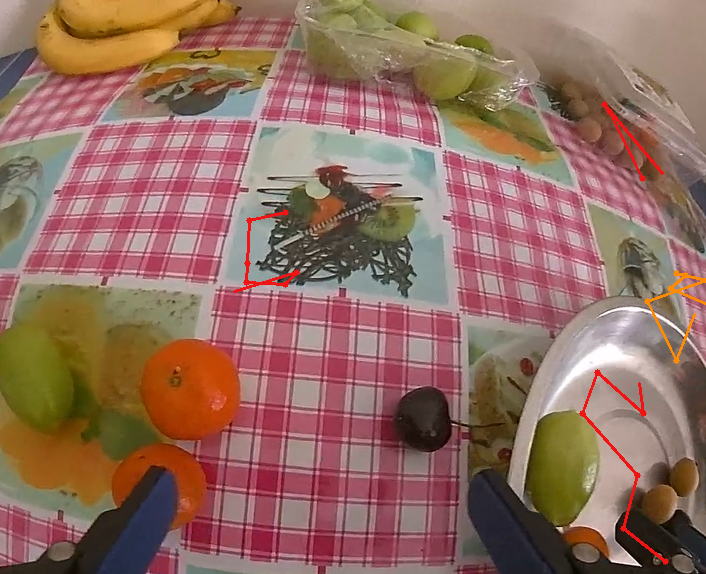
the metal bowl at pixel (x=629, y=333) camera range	19.5 centimetres
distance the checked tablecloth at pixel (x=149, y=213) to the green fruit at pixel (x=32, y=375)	11.0 centimetres
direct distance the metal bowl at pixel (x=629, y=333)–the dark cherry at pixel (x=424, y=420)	15.4 centimetres
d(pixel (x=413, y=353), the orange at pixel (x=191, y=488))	11.6 centimetres
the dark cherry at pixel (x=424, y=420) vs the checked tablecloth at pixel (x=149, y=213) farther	The checked tablecloth
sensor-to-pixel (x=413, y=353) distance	18.1 centimetres
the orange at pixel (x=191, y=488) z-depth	11.5 centimetres
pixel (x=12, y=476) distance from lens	11.5 centimetres
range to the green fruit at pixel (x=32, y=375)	11.6 centimetres
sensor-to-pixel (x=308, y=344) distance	17.4 centimetres
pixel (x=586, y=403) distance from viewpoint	18.7 centimetres
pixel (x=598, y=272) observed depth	23.6 centimetres
